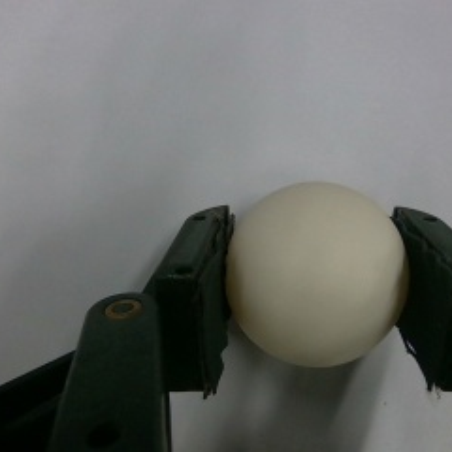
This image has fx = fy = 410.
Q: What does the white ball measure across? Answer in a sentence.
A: A grasp on the white ball requires a jaw opening of about 0.033 meters.
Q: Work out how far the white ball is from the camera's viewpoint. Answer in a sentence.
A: In this image, the depth of the white ball is roughly 0.066 meters.
